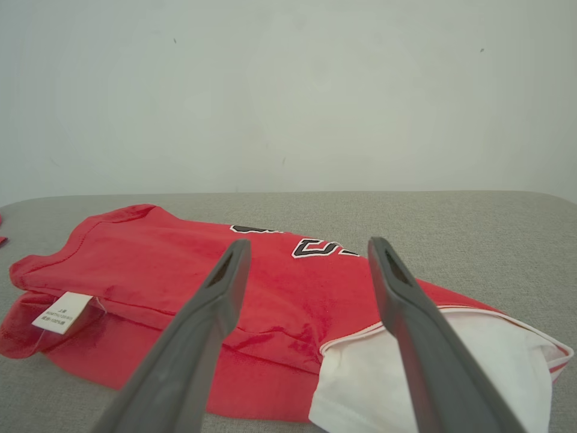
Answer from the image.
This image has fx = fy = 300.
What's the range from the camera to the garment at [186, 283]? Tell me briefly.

Depth: 10.3 in.

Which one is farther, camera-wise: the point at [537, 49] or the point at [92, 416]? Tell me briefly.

The point at [537, 49] is the farther one.

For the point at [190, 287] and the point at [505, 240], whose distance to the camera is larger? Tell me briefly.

It would be the point at [505, 240].

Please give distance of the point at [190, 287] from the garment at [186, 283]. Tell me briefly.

They're about 0.2 in apart.

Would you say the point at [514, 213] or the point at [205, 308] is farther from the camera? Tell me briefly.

The point at [514, 213] is the farther one.

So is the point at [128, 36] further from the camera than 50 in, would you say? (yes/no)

no

